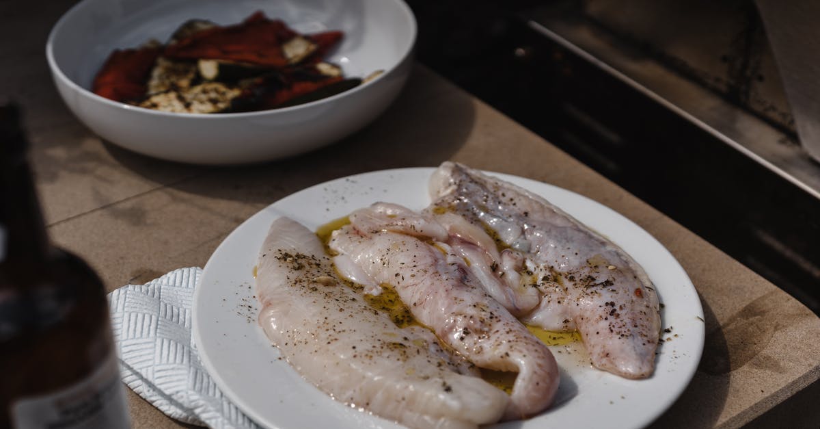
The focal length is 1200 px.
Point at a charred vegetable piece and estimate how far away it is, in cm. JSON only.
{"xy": [237, 44], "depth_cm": 80.9}
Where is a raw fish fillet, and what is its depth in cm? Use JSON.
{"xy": [447, 299], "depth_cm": 59.8}
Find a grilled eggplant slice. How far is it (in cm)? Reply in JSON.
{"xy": [194, 98], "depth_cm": 74.5}
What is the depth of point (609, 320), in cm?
59.1
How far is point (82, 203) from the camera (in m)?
0.724
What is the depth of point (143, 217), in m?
0.711
